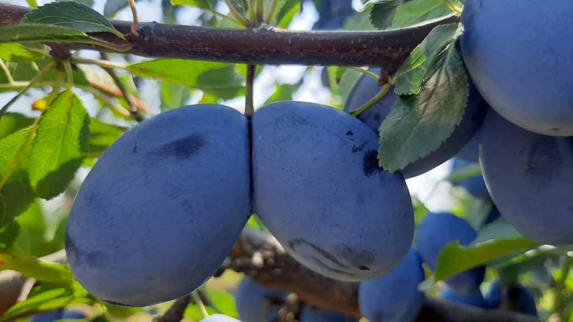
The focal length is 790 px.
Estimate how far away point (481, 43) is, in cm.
14.5
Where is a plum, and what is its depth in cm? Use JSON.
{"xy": [161, 207], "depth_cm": 15.3}
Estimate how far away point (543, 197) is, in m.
0.165
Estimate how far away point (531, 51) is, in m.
0.139
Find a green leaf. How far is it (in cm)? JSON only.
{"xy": [425, 114], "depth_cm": 15.4}
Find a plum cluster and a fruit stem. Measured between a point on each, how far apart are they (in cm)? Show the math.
Plum cluster: pixel (217, 193), depth ≈ 15.6 cm
Fruit stem: pixel (249, 91), depth ≈ 17.9 cm
Offset across the image ≈ 2.3 cm
Depth offset = 17.9 − 15.6 = 2.3 cm
Straight-line distance = √(offset across the image² + depth offset²) = √(2.3² + 2.3²) = 3.3 cm
